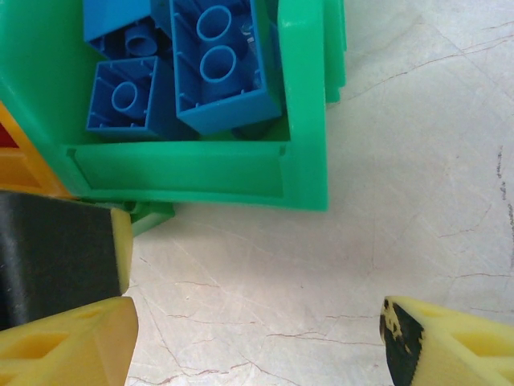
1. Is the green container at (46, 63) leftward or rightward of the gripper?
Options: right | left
left
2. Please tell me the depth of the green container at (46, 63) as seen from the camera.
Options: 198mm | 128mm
128mm
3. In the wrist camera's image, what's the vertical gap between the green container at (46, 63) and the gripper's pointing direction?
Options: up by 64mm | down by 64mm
up by 64mm
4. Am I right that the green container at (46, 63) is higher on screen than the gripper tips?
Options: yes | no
yes
